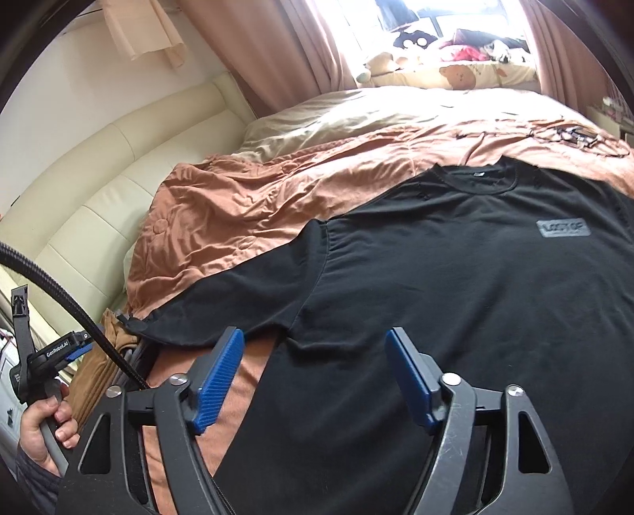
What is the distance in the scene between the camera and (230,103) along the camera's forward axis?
1353 mm

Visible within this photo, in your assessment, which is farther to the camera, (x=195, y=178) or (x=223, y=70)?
(x=223, y=70)

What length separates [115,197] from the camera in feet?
2.320

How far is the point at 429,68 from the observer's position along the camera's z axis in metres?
1.000

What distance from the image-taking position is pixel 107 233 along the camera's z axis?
662mm

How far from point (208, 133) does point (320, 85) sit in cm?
71.4

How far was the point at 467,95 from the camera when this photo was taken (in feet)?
2.800

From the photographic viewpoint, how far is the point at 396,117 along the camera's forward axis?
0.740 meters

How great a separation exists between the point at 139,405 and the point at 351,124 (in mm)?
970

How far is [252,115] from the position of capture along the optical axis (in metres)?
1.457

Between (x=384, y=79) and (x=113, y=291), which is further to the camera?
(x=384, y=79)

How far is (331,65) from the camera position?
1083mm

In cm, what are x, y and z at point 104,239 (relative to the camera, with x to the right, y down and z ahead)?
(-72.7, -11.5, 65.1)

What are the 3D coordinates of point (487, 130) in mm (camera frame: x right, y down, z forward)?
(492, -406, 516)

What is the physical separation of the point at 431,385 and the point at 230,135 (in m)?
1.572

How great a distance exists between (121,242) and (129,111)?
735 mm

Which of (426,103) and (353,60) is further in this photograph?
(353,60)
